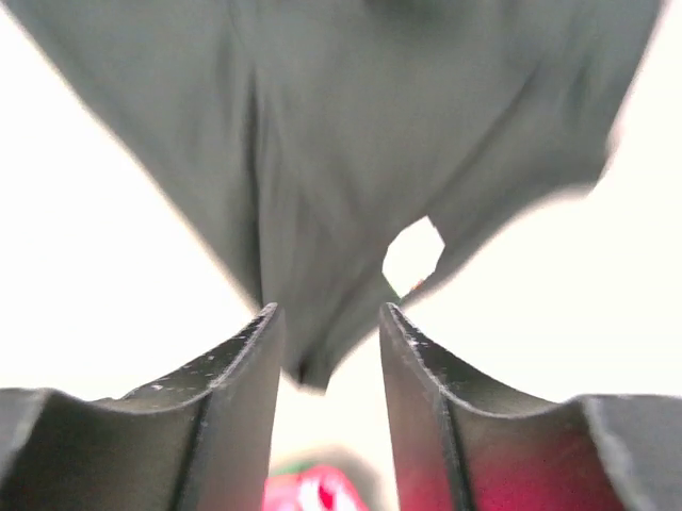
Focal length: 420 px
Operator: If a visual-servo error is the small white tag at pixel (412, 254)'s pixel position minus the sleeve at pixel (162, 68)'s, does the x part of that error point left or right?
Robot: Right
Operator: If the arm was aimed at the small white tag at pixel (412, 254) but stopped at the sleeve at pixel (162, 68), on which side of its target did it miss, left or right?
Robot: Left
